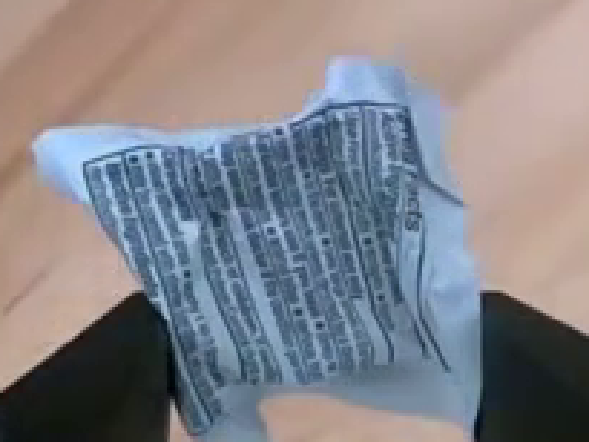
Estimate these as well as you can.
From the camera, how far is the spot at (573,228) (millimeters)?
Around 259 mm.
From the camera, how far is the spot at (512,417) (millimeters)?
Around 94 mm.
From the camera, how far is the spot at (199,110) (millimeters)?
Around 254 mm.
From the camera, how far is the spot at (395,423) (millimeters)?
Around 269 mm.
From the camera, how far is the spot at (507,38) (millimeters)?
Around 250 mm.
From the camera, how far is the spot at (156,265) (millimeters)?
Around 98 mm.
